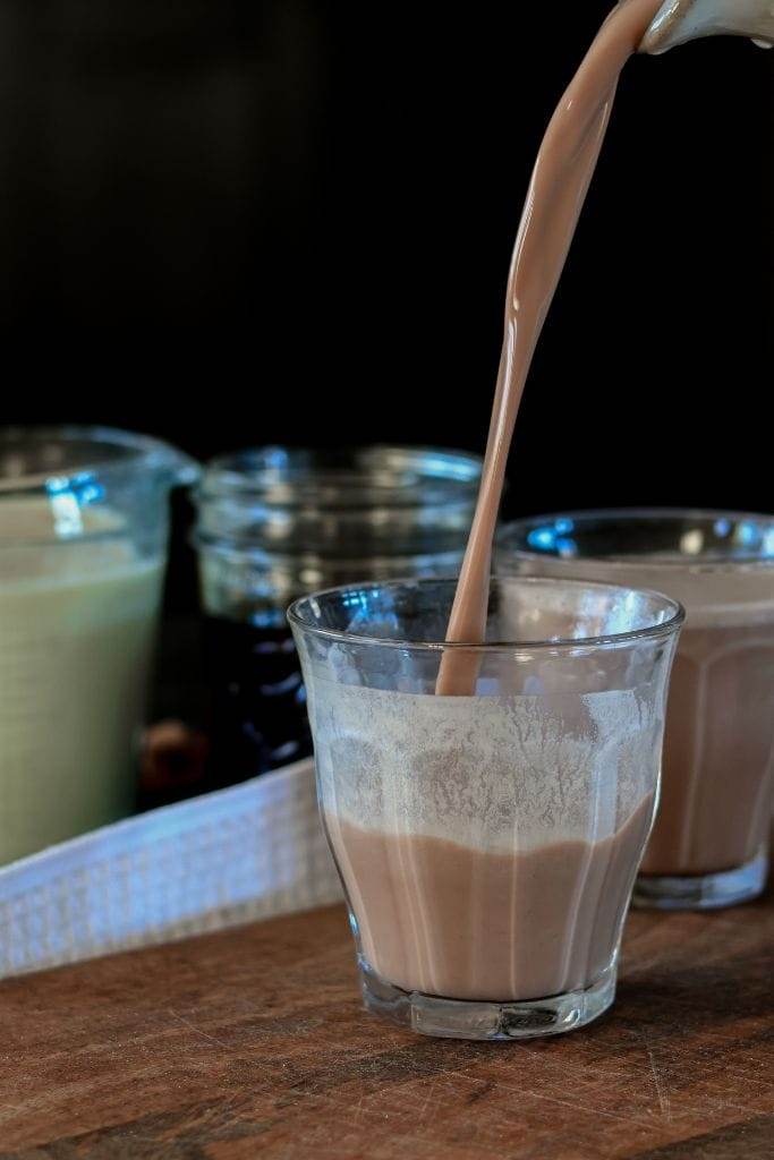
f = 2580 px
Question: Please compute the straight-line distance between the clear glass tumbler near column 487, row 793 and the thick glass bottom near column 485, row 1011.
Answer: about 0.052m

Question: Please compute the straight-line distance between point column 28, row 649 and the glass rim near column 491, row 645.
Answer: about 0.176m

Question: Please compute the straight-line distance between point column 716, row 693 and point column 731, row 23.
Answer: about 0.163m

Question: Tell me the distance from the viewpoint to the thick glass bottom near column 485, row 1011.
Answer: about 0.563m

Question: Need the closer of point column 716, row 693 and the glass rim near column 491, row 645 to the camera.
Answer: the glass rim near column 491, row 645

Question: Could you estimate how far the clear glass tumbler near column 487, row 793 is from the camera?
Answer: about 0.544m

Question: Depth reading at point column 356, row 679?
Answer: about 0.556m

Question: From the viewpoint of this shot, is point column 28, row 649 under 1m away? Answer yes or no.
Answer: yes

